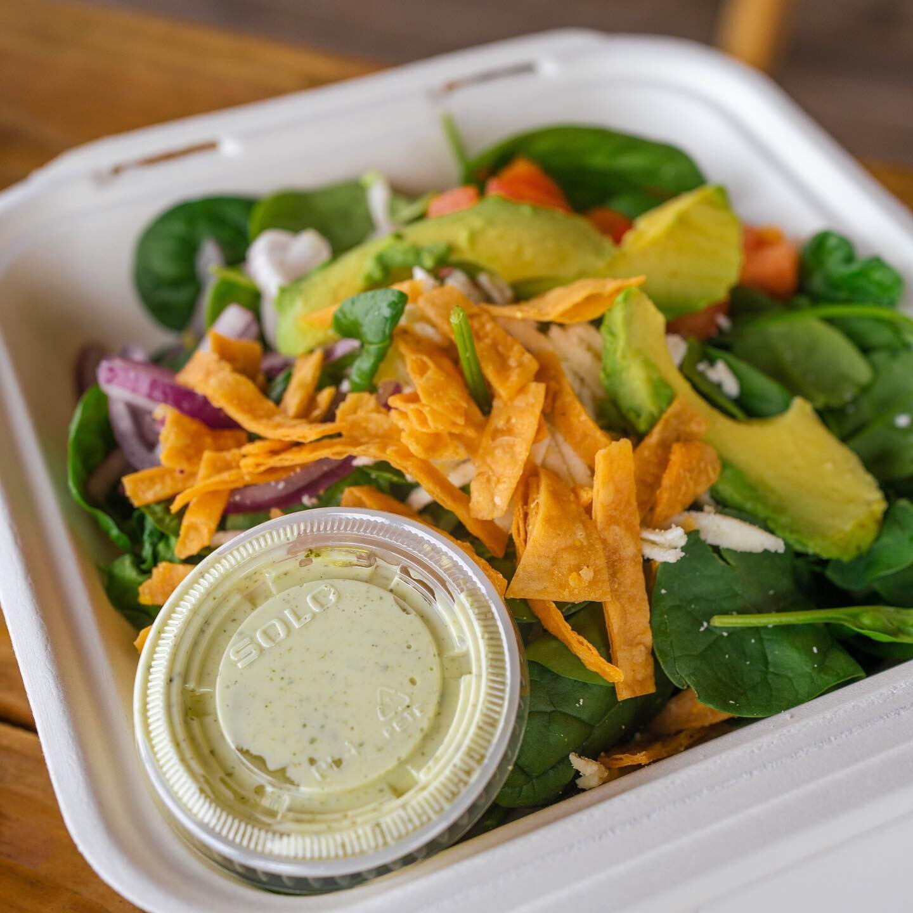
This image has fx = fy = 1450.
the avocado slice at (468, 240) depth from viewpoint (inches):
13
dist the avocado slice at (468, 240) to the sliced red onion at (156, 391) (inches):
3
3D dist the clear plastic lid at (329, 697) to the diced tomato at (527, 186) (inches):
6
depth to the sliced red onion at (156, 391) (inches):
12
depth at the salad greens at (182, 253) (inches):
15
the spot at (308, 395) camera depth (inches):
12
